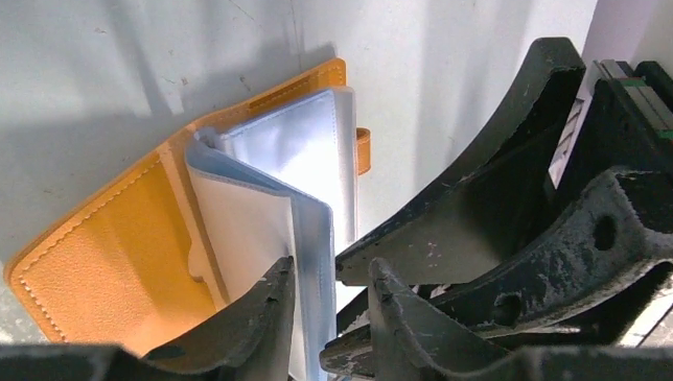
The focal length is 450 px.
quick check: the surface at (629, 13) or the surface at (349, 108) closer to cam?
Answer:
the surface at (349, 108)
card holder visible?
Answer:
yes
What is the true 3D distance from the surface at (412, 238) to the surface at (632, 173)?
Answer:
around 8.5 cm
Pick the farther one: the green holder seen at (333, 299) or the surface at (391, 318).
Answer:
I can't spot any green holder.
